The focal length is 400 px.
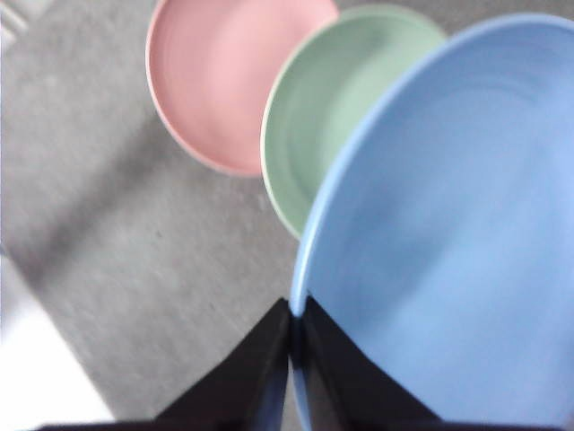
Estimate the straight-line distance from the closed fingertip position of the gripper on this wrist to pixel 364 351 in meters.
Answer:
0.042

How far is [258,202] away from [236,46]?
157 millimetres

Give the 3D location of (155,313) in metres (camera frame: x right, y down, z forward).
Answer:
(-0.146, 0.105, 0.427)

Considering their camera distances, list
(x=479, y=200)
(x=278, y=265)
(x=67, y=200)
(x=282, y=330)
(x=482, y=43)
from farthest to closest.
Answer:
(x=67, y=200) > (x=278, y=265) > (x=479, y=200) > (x=482, y=43) > (x=282, y=330)

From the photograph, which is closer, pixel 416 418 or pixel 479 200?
pixel 416 418

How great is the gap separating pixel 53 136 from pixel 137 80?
0.141 m

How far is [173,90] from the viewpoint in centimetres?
37.8

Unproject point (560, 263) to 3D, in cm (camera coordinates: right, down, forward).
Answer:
(12.3, 2.3, 18.8)

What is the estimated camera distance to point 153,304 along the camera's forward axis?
0.431m

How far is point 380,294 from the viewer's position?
14.8 cm

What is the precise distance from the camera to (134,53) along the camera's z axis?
1.863ft

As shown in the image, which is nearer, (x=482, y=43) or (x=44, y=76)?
(x=482, y=43)

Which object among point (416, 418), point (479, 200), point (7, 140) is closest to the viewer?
point (416, 418)

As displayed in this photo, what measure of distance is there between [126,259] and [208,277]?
10.7cm

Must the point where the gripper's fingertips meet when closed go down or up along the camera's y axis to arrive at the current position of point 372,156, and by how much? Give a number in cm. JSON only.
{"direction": "up", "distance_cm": 4.9}

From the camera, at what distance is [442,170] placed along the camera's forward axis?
148 mm

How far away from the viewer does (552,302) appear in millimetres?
190

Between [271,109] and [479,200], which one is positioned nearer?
[479,200]

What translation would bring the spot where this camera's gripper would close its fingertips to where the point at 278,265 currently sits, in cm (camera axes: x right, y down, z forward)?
(-1.7, 2.2, 28.3)

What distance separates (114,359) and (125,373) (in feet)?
0.067

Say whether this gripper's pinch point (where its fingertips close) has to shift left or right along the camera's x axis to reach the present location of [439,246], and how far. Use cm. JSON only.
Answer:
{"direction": "right", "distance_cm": 5.5}

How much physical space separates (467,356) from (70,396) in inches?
16.41

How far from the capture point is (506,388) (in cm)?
17.7

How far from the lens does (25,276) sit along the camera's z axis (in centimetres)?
49.3

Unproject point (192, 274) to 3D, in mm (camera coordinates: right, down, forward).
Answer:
(-108, 64, 430)

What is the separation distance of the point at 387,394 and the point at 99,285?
17.93 inches

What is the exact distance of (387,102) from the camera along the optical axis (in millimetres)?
118
